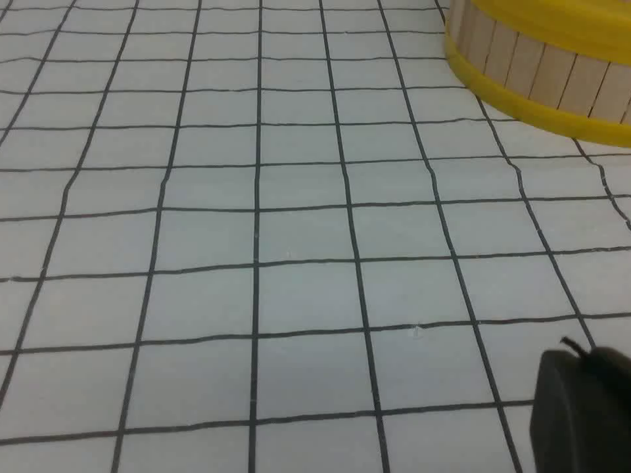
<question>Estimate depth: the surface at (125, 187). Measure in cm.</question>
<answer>32.9</answer>
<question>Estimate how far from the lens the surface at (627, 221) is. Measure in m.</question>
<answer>0.313</answer>
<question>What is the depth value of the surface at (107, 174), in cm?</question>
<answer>33.8</answer>
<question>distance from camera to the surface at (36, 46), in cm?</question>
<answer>43.7</answer>
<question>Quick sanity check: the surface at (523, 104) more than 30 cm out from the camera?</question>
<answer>yes</answer>
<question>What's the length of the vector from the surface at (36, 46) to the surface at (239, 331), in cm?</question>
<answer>29.9</answer>
